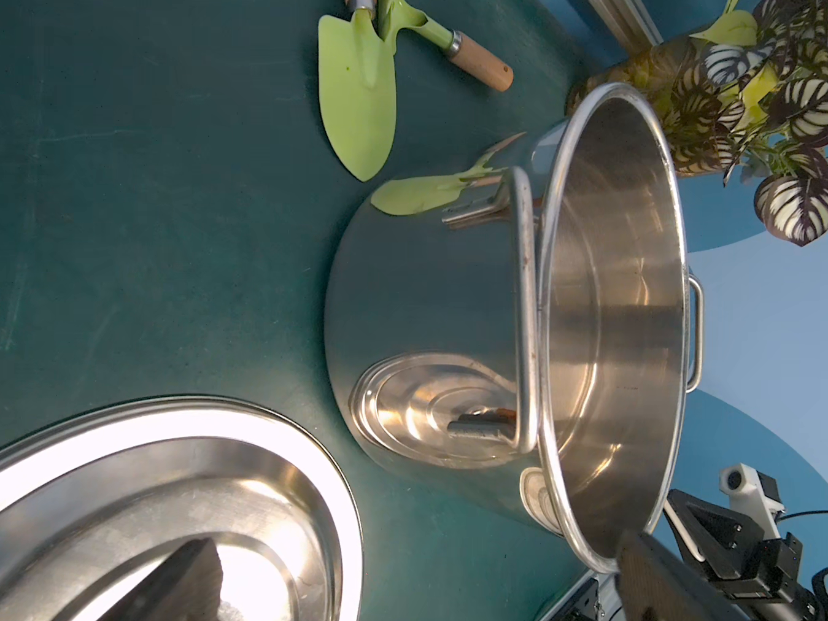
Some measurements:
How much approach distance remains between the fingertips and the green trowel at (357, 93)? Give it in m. approx. 0.263 metres
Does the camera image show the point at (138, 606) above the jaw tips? no
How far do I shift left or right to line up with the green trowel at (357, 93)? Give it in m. left by 0.046 metres
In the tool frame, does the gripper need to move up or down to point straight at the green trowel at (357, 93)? up
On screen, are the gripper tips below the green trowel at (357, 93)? yes
